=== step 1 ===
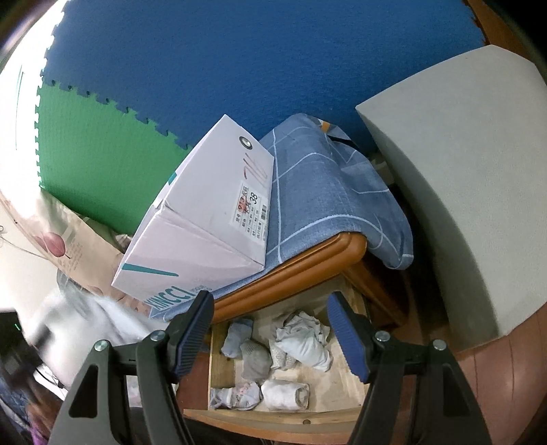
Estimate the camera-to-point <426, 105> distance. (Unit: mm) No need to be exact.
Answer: ~185 millimeters
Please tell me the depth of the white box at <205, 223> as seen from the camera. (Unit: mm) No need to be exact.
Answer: ~173 millimeters
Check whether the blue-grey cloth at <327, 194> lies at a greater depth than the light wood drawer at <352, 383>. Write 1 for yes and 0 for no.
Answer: 0
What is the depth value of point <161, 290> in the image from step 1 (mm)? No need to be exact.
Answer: ~269 millimeters
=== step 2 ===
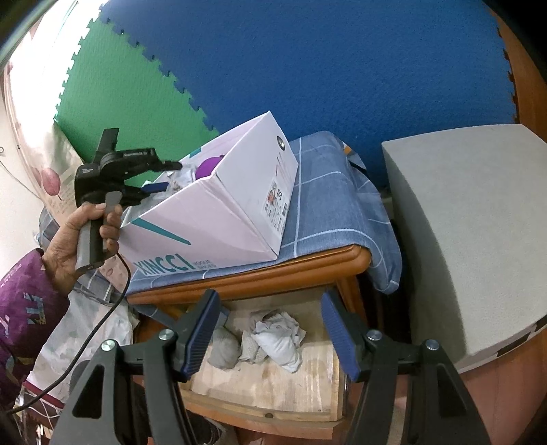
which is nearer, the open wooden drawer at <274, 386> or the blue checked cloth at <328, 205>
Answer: the blue checked cloth
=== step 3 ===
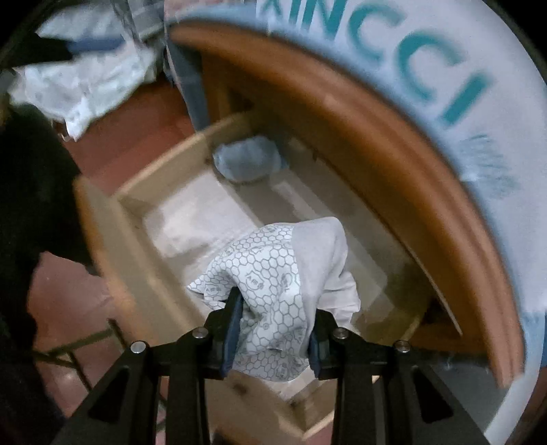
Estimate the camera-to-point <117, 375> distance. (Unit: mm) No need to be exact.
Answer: ~49 millimeters
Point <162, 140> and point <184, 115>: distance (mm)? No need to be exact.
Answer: ~152 millimeters
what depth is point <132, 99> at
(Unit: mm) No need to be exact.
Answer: ~700 millimeters
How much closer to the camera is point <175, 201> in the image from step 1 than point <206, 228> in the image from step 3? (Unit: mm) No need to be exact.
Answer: 124 millimeters
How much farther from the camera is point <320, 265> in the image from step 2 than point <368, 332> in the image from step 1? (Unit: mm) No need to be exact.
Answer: 127 millimeters
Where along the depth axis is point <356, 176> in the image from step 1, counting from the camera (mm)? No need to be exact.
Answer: ~336 millimeters
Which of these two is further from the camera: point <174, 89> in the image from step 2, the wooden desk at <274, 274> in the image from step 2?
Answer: point <174, 89> in the image from step 2
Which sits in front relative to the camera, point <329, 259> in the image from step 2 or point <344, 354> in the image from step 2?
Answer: point <344, 354> in the image from step 2
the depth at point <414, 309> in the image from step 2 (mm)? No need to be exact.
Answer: ~331 millimeters
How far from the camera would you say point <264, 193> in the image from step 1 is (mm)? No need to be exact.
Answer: ~264 millimeters
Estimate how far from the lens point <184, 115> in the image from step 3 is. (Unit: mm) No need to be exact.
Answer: ~690 millimeters
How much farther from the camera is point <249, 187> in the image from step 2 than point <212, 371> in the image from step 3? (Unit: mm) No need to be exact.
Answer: 140 millimeters
